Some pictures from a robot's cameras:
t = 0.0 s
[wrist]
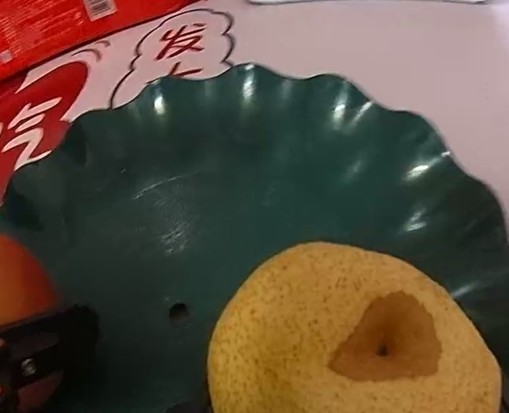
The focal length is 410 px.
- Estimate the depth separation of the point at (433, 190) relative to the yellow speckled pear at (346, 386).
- 0.075 metres
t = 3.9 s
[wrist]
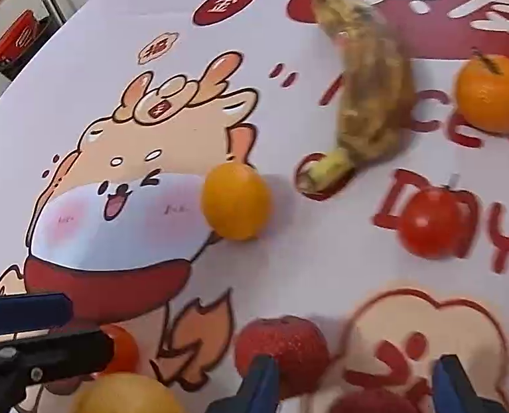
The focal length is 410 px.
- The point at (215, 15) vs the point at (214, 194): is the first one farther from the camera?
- yes
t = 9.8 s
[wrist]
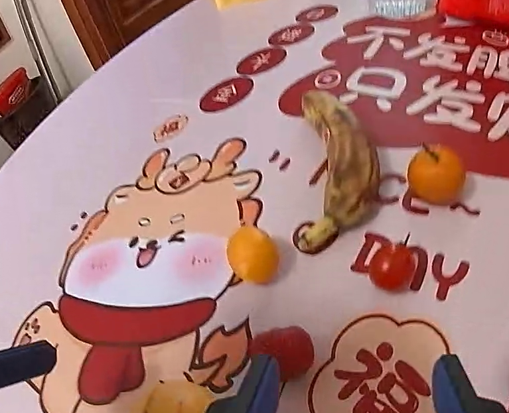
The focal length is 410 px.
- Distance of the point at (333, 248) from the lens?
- 0.257 metres
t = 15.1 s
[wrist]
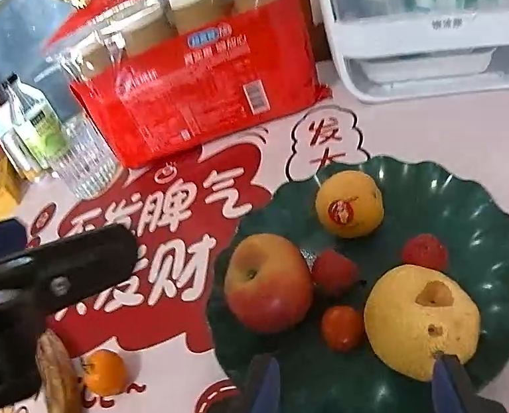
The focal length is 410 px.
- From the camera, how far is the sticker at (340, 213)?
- 0.290 metres
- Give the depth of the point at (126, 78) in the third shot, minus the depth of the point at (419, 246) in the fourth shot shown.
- 0.270 metres
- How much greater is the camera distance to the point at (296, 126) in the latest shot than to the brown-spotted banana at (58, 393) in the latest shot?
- 0.181 metres
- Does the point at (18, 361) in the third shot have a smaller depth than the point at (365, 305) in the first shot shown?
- no
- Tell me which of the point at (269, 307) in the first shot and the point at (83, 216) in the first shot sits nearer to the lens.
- the point at (269, 307) in the first shot
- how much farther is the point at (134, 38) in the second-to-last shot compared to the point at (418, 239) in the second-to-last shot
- 1.160 metres
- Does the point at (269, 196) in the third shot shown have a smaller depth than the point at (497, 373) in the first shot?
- no
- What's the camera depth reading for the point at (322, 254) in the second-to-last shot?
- 0.257 metres
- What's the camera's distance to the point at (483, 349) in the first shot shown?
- 0.075 metres
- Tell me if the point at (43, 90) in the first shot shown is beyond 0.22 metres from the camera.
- yes
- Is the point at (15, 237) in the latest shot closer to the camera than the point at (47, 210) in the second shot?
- yes
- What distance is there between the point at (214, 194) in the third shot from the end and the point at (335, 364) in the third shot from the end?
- 0.089 metres
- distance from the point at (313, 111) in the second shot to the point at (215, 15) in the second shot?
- 0.165 metres
